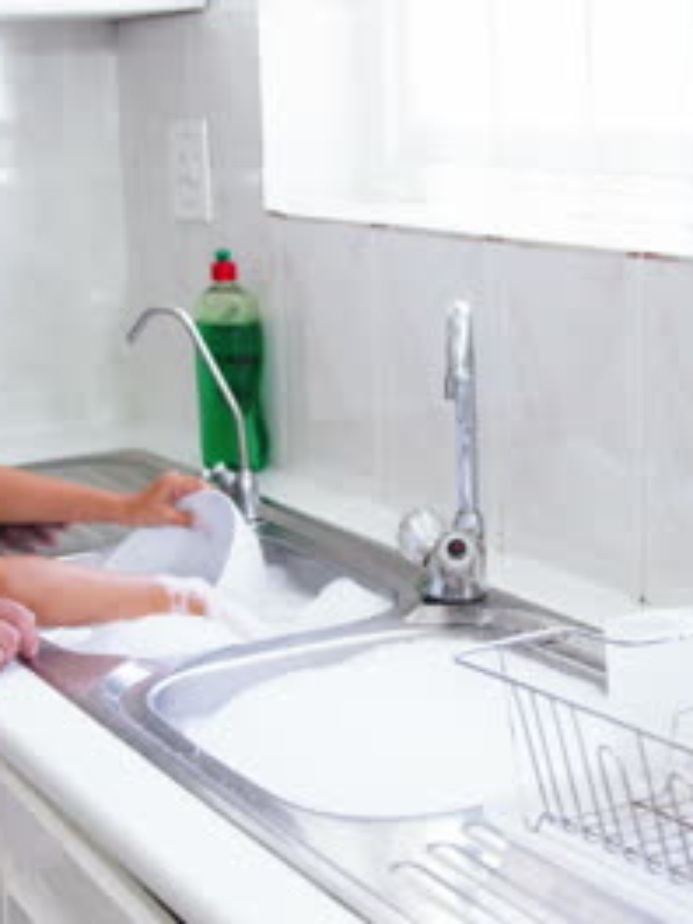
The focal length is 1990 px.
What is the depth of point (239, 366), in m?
2.223
